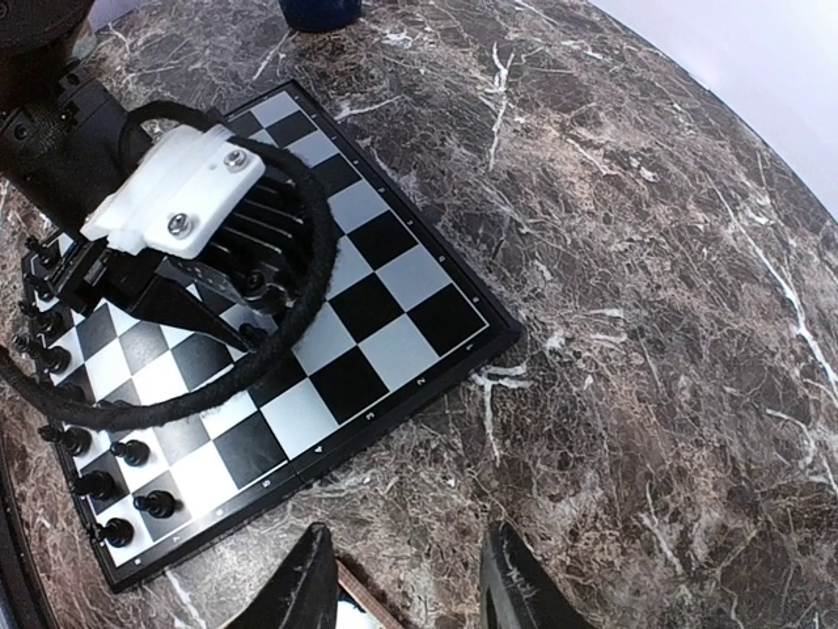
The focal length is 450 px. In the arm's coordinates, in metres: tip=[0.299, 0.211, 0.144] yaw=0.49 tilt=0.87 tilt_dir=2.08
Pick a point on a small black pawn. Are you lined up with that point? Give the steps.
Small black pawn: at (135, 452)
Spot straight below the gripper: (415, 522)
Error right in the image ≈ -0.156 m
Error up in the image ≈ 0.026 m
Image right, in the arm's axes = (cos(yaw), sin(yaw)) = (cos(0.49), sin(0.49)) = (0.882, 0.471)
Image up, in the arm's axes = (-sin(yaw), cos(yaw)) = (-0.471, 0.882)
Move = error right * image right + error up * image up = -0.156 * (0.882, 0.471) + 0.026 * (-0.471, 0.882) = (-0.150, -0.051) m
New position = tip + move = (0.299, 0.211) + (-0.150, -0.051) = (0.149, 0.160) m
Distance to move = sqrt((-0.150)^2 + (-0.051)^2) = 0.158 m
Lined up (within 0.02 m)? 0.158 >= 0.02, so no
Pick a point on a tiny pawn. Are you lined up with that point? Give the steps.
Tiny pawn: at (118, 531)
Spot straight below the gripper: (415, 522)
Error right in the image ≈ -0.164 m
Error up in the image ≈ -0.020 m
Image right, in the arm's axes = (cos(yaw), sin(yaw)) = (cos(0.49), sin(0.49)) = (0.882, 0.471)
Image up, in the arm's axes = (-sin(yaw), cos(yaw)) = (-0.471, 0.882)
Move = error right * image right + error up * image up = -0.164 * (0.882, 0.471) + (-0.020) * (-0.471, 0.882) = (-0.135, -0.095) m
New position = tip + move = (0.299, 0.211) + (-0.135, -0.095) = (0.164, 0.116) m
Distance to move = sqrt((-0.135)^2 + (-0.095)^2) = 0.165 m
Lined up (within 0.02 m)? 0.165 >= 0.02, so no
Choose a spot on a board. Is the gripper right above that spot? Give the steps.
Board: at (409, 320)
Spot straight below the gripper: (415, 522)
Error right in the image ≈ -0.003 m
Error up in the image ≈ 0.107 m
Image right, in the arm's axes = (cos(yaw), sin(yaw)) = (cos(0.49), sin(0.49)) = (0.882, 0.471)
Image up, in the arm's axes = (-sin(yaw), cos(yaw)) = (-0.471, 0.882)
Move = error right * image right + error up * image up = -0.003 * (0.882, 0.471) + 0.107 * (-0.471, 0.882) = (-0.053, 0.093) m
New position = tip + move = (0.299, 0.211) + (-0.053, 0.093) = (0.246, 0.304) m
Distance to move = sqrt((-0.053)^2 + 0.093^2) = 0.107 m
Lined up (within 0.02 m)? 0.107 >= 0.02, so no
